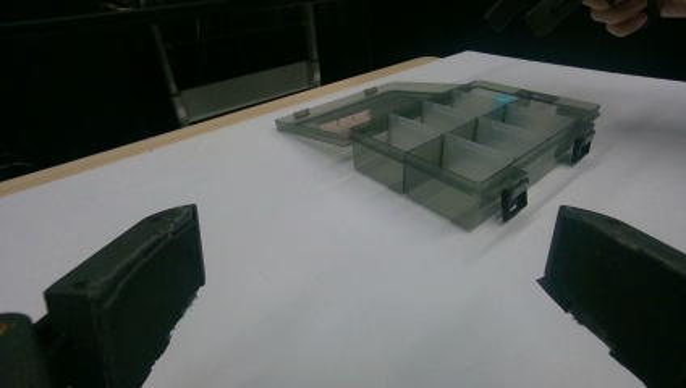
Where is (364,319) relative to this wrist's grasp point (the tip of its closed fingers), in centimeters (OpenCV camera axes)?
(0.3, 6.3, 8.4)

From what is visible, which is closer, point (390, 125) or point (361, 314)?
point (361, 314)

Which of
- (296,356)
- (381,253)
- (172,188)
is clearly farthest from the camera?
(172,188)

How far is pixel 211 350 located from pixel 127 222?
15.8 centimetres

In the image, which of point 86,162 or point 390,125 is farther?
point 86,162

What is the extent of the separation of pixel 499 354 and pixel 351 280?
9.0 cm

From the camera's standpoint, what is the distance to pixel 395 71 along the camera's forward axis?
0.594 meters

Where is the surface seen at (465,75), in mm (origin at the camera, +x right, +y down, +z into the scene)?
(190, -186, 547)

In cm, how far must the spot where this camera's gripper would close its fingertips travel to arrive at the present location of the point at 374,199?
17.8

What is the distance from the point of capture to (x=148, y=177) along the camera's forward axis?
0.346m

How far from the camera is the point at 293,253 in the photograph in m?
0.245

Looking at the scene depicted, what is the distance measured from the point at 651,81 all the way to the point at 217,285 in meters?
0.598

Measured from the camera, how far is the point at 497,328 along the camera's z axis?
187 millimetres

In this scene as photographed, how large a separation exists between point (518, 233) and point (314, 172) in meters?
0.180

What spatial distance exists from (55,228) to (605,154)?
48.8 cm

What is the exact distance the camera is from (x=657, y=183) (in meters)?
0.285

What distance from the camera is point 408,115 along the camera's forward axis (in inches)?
13.79

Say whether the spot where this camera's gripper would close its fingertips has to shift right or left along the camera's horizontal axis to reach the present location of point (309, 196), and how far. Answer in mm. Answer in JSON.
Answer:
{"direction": "left", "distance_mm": 38}

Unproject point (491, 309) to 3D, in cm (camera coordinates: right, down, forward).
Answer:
(8.3, 6.5, 19.7)

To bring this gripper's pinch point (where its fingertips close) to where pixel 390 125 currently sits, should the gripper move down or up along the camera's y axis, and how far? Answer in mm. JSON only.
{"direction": "up", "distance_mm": 73}

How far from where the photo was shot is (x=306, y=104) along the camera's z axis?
0.496 m

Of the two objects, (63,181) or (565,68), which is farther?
(565,68)

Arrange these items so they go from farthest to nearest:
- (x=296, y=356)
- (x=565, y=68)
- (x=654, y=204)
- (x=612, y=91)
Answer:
1. (x=565, y=68)
2. (x=612, y=91)
3. (x=654, y=204)
4. (x=296, y=356)

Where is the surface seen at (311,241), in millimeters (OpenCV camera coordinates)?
(-23, 34, 254)

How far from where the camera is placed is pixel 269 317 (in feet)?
0.662

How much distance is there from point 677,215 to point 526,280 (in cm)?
14.1

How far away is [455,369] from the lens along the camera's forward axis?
170 millimetres
